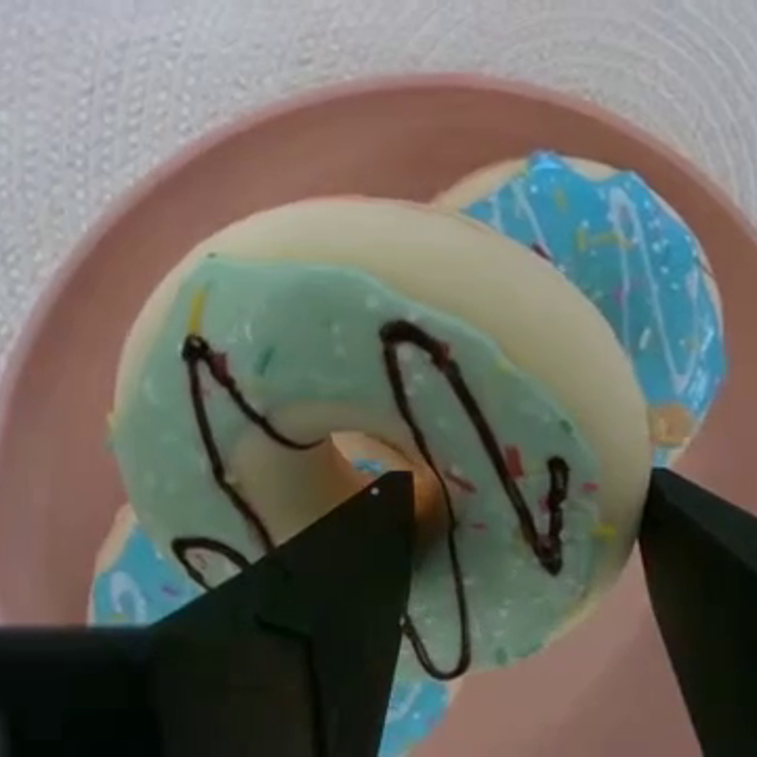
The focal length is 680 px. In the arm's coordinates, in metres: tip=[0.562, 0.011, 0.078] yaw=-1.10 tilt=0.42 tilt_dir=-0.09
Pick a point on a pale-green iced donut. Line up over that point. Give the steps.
Pale-green iced donut: at (381, 421)
Spot straight below the gripper: (532, 503)
Offset right in the image ≈ -0.025 m
Offset up in the image ≈ 0.014 m
Image right, in the arm's axes = (cos(yaw), sin(yaw)) = (cos(-1.10), sin(-1.10)) = (0.454, -0.891)
Image up, in the arm's axes = (-sin(yaw), cos(yaw)) = (0.891, 0.454)
Move = offset right × image right + offset up × image up = -0.025 × (0.454, -0.891) + 0.014 × (0.891, 0.454) = (0.001, 0.029) m
New position = tip + move = (0.562, 0.011) + (0.001, 0.029) = (0.563, 0.040) m
Distance to move = √(0.001² + 0.029²) = 0.029 m
Lined up already (within 0.02 m)? 0.029 ≥ 0.02, so no
